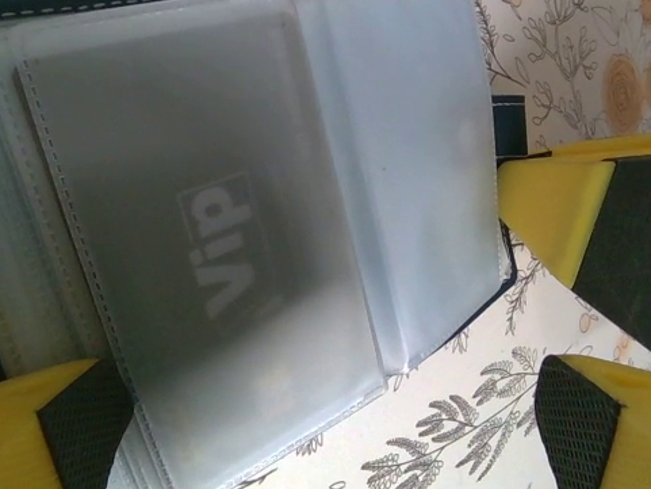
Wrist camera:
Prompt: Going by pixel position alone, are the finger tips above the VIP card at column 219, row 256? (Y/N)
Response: N

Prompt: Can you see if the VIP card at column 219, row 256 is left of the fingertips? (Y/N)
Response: Y

